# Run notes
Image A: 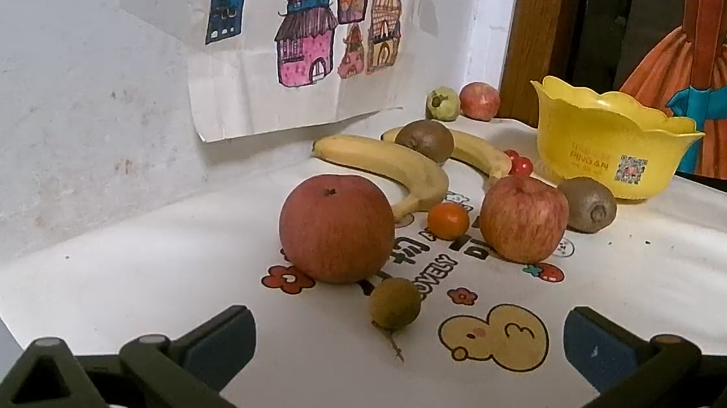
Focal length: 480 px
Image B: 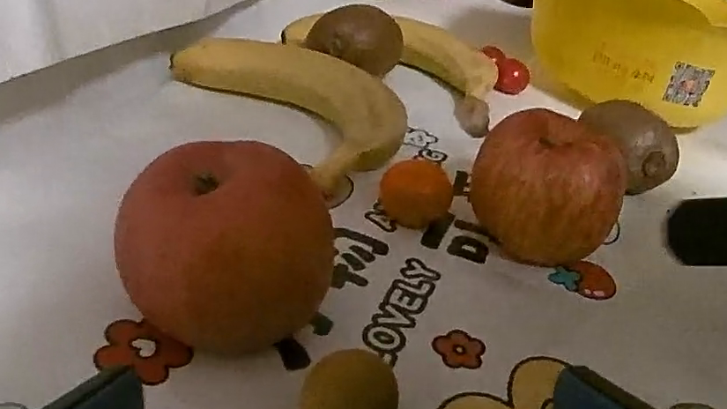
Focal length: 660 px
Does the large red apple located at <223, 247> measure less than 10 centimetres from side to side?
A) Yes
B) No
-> A
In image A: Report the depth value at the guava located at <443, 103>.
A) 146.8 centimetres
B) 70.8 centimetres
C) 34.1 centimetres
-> B
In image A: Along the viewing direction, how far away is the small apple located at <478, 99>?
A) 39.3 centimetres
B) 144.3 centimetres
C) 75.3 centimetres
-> C
